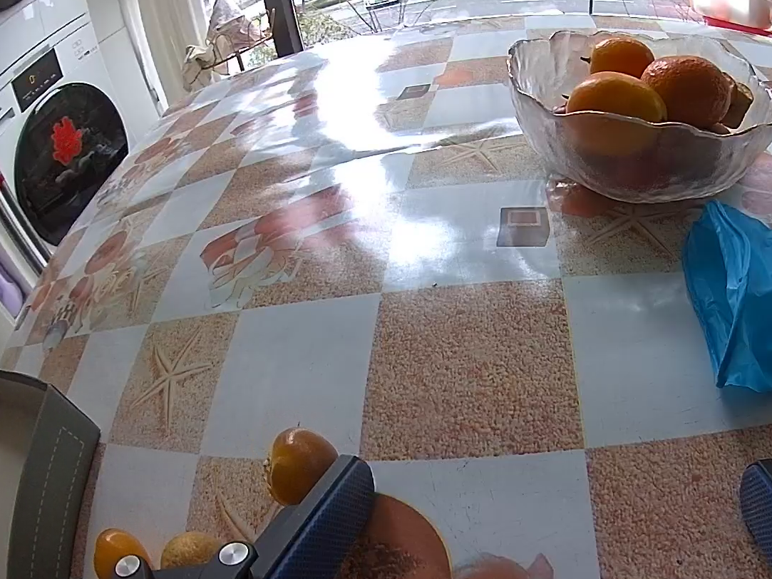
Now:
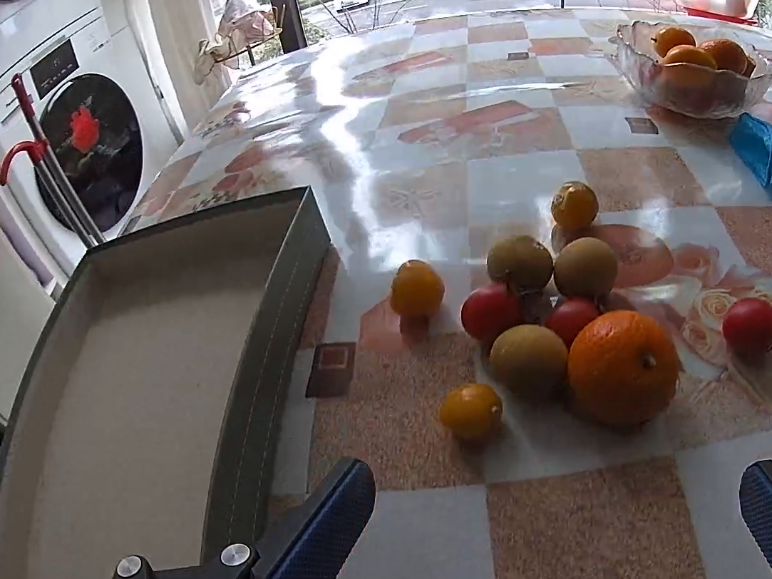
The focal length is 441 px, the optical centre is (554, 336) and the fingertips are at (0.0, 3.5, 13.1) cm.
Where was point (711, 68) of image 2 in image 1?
[648, 120]
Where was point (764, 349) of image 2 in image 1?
out of view
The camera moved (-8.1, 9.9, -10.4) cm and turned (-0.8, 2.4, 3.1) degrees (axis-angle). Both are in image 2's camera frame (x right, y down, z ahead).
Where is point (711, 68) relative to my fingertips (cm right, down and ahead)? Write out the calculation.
In image 1: (648, 120)
Lens distortion: too large to triangulate
Estimated depth ≈ 24.7 cm
Right of the camera ≈ 10.7 cm
Down from the camera ≈ -18.2 cm
From the fingertips = (right, down, depth) - fingertips = (10.7, -18.2, 24.7) - (0.0, 3.5, 13.1) = (10.7, -21.7, 11.6) cm
Between the fingers? no
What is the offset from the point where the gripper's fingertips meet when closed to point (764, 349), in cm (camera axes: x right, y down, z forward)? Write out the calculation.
In image 1: out of view, so can't triangulate
Estimated depth ≈ 16.0 cm
Right of the camera ≈ 8.3 cm
Down from the camera ≈ 0.5 cm
From the fingertips = (right, down, depth) - fingertips = (8.3, 0.5, 16.0) - (0.0, 3.5, 13.1) = (8.3, -3.0, 2.9) cm
Between the fingers? no
